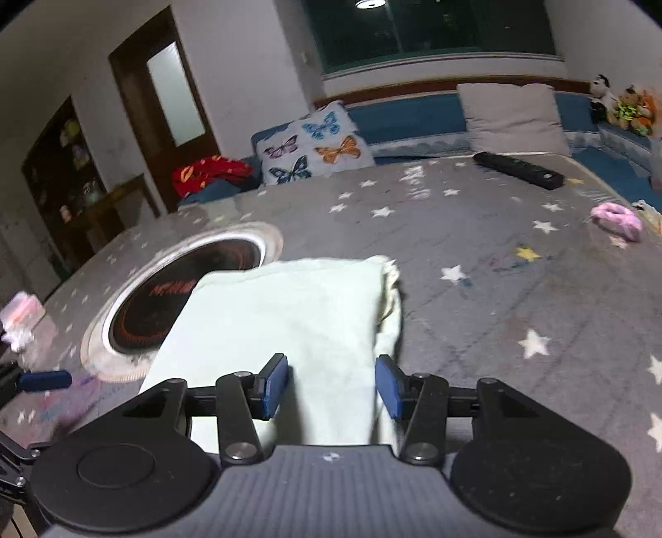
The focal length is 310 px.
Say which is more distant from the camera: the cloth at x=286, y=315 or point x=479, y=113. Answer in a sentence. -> Of the cloth at x=286, y=315 and point x=479, y=113, the camera is farther from point x=479, y=113.
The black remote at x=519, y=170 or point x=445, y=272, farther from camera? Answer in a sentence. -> Of the black remote at x=519, y=170 and point x=445, y=272, the one sitting further away is the black remote at x=519, y=170.
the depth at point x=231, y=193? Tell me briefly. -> The range from the camera to point x=231, y=193 is 1.67 metres.
